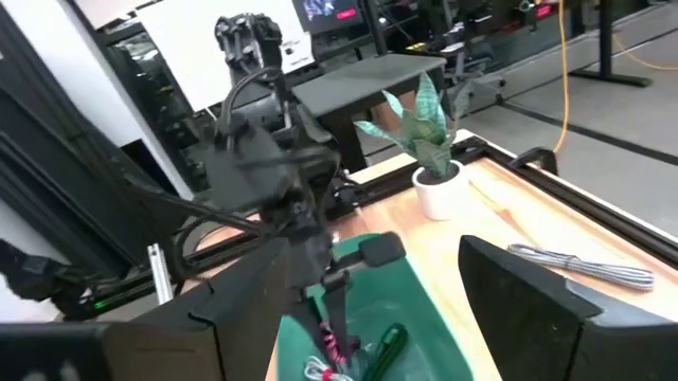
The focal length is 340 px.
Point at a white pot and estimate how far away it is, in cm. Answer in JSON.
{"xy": [443, 197], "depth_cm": 60.4}
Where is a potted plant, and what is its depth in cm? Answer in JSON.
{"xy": [425, 138], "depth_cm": 54.9}
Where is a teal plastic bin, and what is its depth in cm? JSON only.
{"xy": [389, 301], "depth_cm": 48.8}
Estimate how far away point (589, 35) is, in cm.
382.1
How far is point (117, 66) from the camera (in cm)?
315.1
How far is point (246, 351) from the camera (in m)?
0.071
